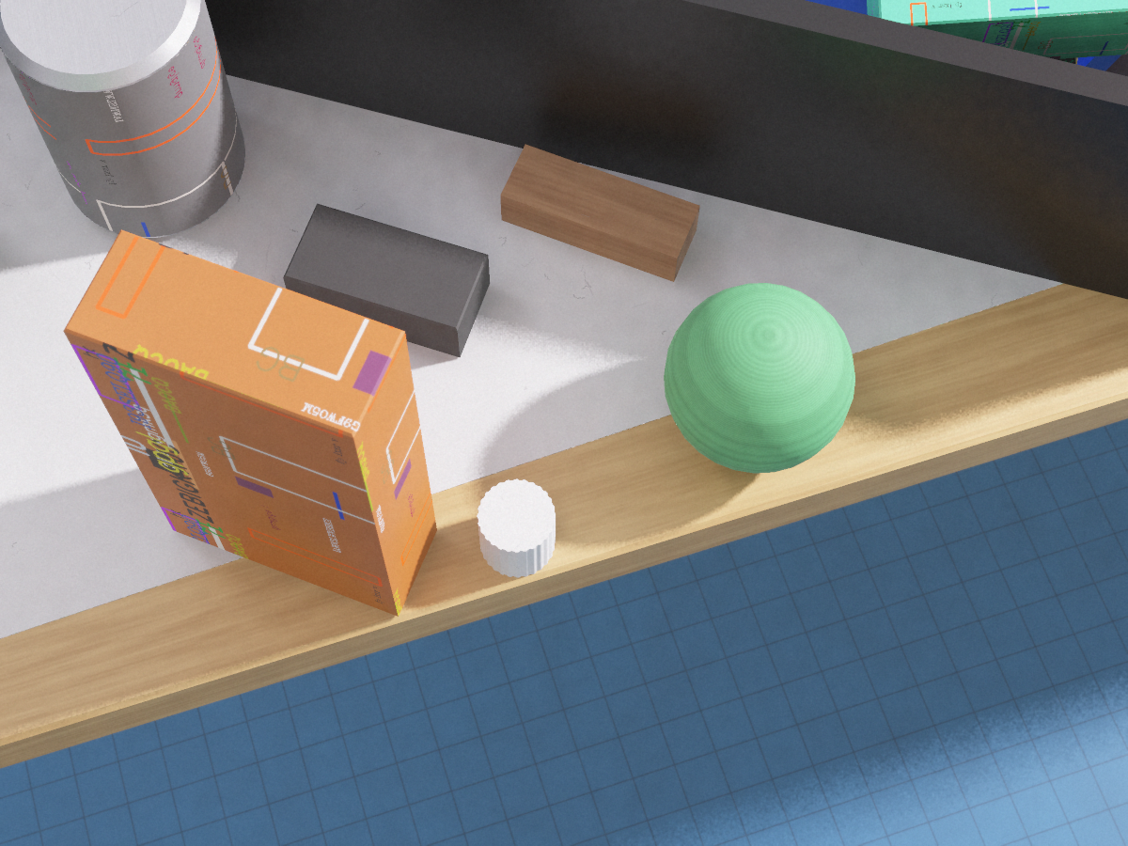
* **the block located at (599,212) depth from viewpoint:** 69.4 centimetres
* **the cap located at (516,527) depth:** 63.1 centimetres
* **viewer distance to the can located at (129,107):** 62.5 centimetres
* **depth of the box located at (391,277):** 67.5 centimetres
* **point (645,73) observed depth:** 65.7 centimetres
